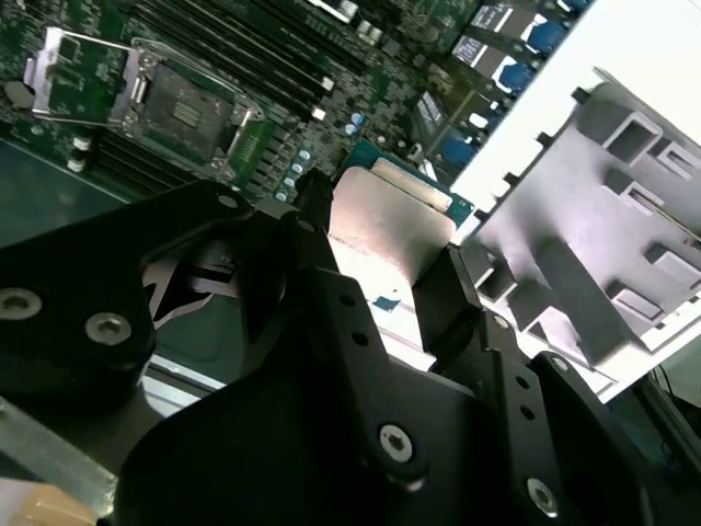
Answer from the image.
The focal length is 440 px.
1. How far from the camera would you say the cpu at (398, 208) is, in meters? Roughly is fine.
0.15
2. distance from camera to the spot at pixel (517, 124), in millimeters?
178
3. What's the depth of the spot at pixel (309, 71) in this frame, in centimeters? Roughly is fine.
31
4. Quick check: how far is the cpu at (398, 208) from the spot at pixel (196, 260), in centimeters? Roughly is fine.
7
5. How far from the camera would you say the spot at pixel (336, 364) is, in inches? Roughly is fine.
3
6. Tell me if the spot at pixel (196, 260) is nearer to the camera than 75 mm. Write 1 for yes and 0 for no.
0
